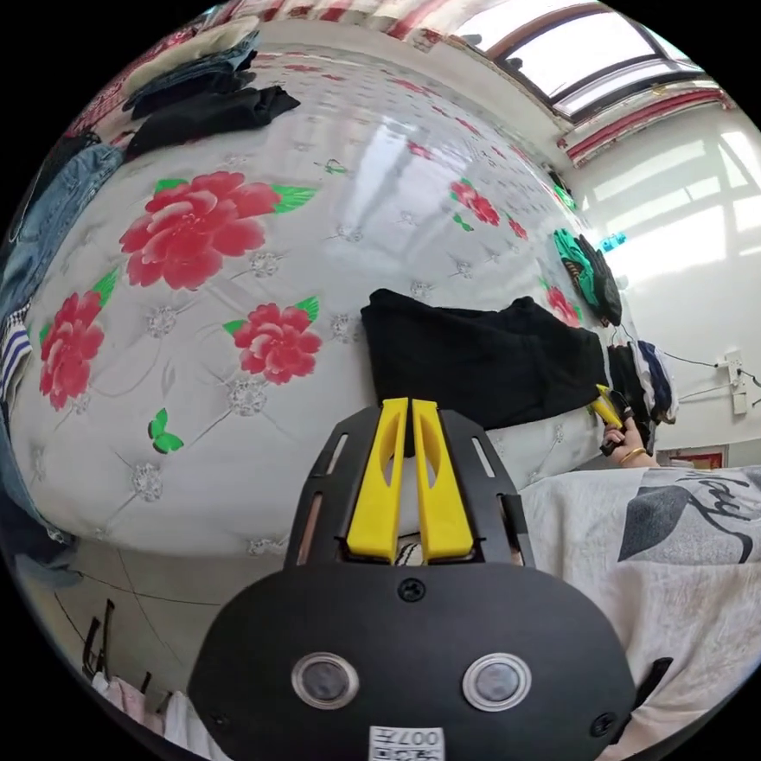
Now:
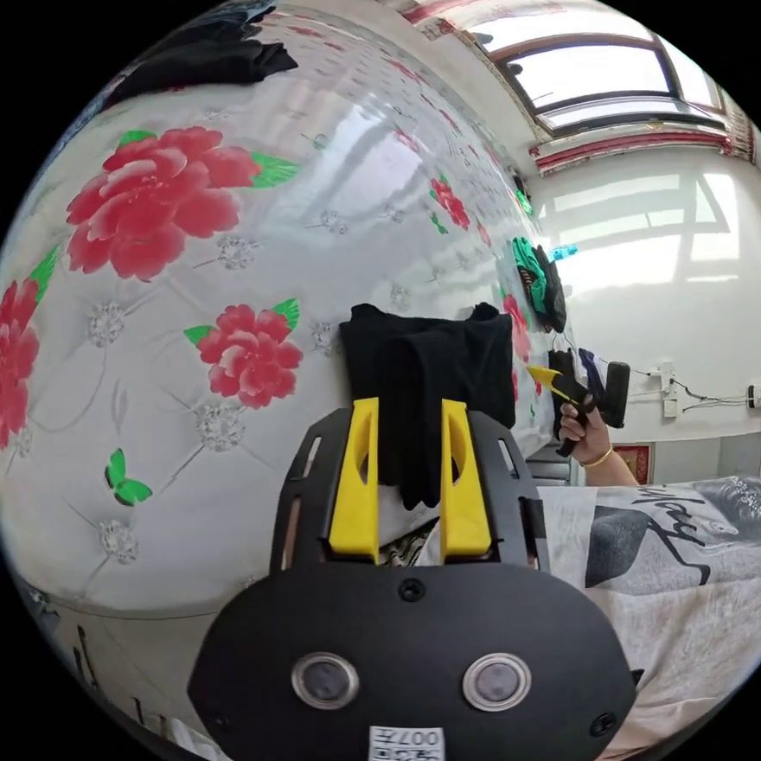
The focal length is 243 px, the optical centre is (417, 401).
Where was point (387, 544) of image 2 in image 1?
[405, 536]
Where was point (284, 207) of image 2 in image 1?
[304, 225]
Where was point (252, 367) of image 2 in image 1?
[276, 351]
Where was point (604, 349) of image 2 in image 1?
[666, 341]
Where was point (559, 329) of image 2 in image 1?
[616, 322]
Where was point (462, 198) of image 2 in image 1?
[488, 197]
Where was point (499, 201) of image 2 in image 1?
[533, 197]
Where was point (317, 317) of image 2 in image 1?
[336, 311]
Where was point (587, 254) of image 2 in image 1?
[637, 241]
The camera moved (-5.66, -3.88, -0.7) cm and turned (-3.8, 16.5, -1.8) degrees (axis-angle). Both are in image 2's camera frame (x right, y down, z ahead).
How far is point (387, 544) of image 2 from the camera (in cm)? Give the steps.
Match in image 1: (405, 536)
Lens distortion: too large to triangulate
Depth ~ 28.1 cm
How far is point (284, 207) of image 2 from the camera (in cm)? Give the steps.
Match in image 1: (304, 225)
Lens distortion: too large to triangulate
Depth ~ 18.3 cm
